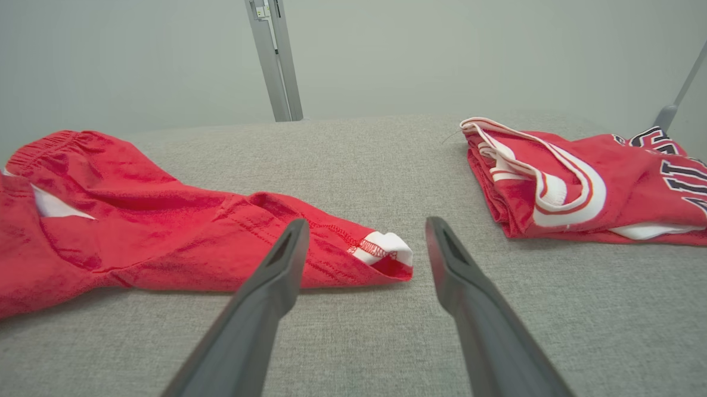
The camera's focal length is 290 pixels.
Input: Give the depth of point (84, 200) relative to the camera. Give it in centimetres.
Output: roughly 21 cm
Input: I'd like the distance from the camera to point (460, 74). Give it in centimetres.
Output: roughly 69 cm
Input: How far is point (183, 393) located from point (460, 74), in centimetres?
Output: roughly 77 cm
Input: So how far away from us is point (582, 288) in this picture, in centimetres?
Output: roughly 18 cm
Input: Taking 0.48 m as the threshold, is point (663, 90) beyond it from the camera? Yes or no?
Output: yes
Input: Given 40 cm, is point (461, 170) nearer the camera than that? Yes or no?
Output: yes
